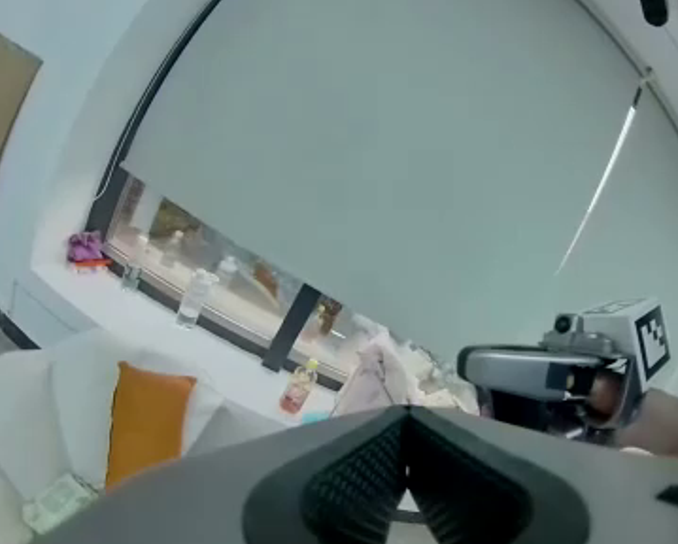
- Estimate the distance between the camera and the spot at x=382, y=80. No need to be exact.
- Close to 87 centimeters.
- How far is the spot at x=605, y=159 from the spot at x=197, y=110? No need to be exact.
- Roughly 167 centimeters.
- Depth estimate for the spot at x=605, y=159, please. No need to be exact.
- The camera is 85 centimeters from the spot at x=605, y=159.
